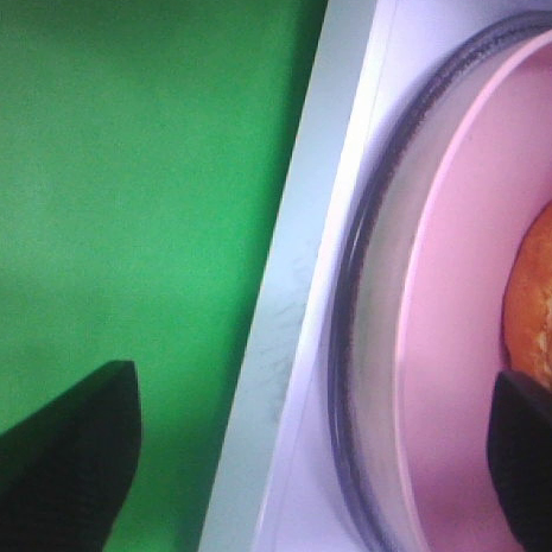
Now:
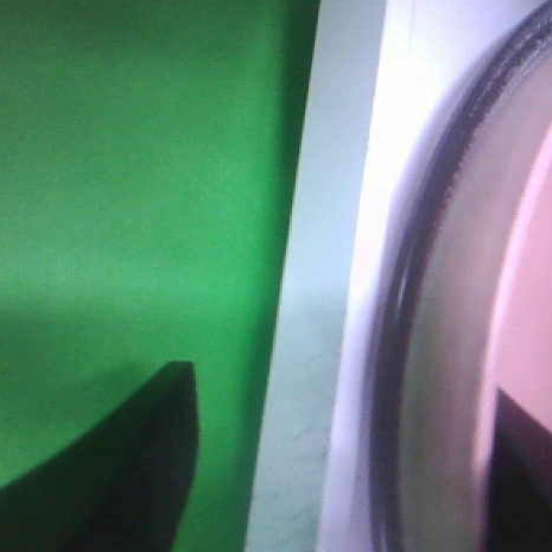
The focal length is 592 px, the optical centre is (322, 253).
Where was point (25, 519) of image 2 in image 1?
on the gripper
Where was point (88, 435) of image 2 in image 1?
on the gripper
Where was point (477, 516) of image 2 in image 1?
[397, 365]
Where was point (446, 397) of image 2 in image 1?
[387, 288]
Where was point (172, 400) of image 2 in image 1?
on the gripper
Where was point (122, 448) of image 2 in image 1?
on the gripper
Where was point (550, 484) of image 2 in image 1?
on the gripper
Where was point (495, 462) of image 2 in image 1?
on the gripper
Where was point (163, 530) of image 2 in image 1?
on the gripper
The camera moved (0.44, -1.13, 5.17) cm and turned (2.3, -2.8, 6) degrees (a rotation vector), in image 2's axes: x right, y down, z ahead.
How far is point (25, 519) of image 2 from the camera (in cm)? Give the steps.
Same point in image 1: it moves with the camera, so can't triangulate
Estimated depth ≈ 6.4 cm
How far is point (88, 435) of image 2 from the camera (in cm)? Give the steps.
Same point in image 1: it moves with the camera, so can't triangulate
Estimated depth ≈ 8.5 cm
